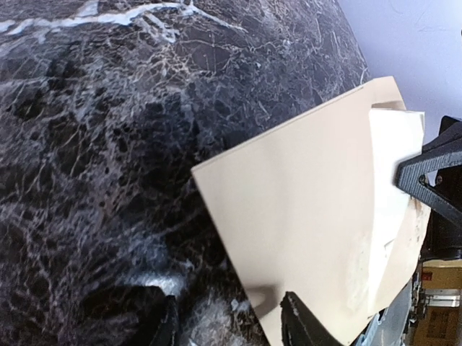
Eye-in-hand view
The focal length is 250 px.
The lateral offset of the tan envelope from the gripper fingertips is twenty-three millimetres right.
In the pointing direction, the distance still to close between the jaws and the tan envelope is twenty-one millimetres.
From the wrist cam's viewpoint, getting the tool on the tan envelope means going up.
